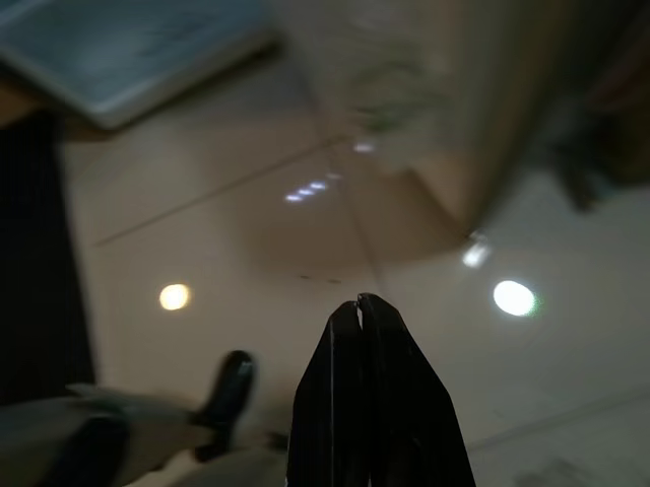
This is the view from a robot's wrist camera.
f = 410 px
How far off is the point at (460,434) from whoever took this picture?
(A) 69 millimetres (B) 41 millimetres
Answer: (A)
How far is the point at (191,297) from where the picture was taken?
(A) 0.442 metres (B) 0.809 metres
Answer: (B)
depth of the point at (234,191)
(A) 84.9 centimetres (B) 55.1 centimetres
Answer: (A)
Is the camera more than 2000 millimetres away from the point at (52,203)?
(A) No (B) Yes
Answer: (A)
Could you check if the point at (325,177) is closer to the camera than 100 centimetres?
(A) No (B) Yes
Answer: (B)
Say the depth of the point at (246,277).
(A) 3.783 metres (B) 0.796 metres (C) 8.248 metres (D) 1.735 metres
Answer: (B)
